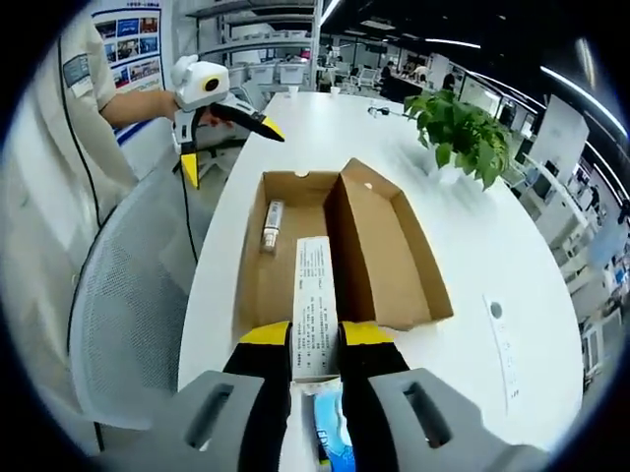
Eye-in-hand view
i need the depth for the slim white carton
(Unit: centimeters)
12.3
Jaw opening for the slim white carton (centimeters)?
2.5
